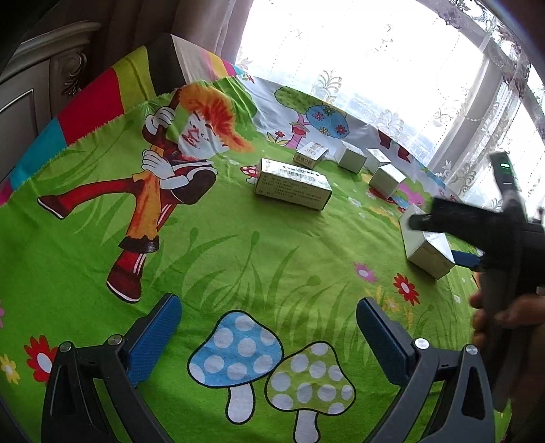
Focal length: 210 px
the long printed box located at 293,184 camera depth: 0.195m.
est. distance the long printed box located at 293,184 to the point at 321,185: 0.030m.
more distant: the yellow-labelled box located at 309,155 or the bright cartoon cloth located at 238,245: The yellow-labelled box.
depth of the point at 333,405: 0.093m.
